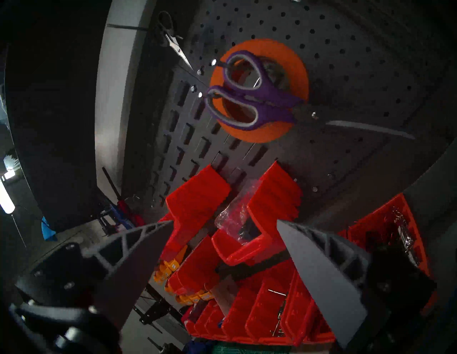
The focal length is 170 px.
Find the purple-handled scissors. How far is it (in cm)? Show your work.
Pixel: (276, 106)
Endpoints: (224, 80), (293, 123)
Size in the image = sqrt((293 - 224)^2 + (123 - 80)^2) = 81 px
Real size: about 8.4 cm
Distance from the camera = focal length * real size / size in the image = 170 * 8.4 / 81 = 17.6 cm
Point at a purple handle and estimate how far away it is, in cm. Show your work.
Pixel: (265, 91)
Endpoints: (226, 60), (290, 107)
Size in the image = sqrt((290 - 226)^2 + (107 - 60)^2) = 79 px
Real size: about 7.9 cm
Distance from the camera = focal length * real size / size in the image = 170 * 7.9 / 79 = 17.0 cm
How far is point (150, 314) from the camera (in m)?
0.64
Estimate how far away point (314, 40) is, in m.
0.21
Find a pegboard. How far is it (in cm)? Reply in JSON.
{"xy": [361, 76], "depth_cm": 20.0}
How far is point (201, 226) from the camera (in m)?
0.30
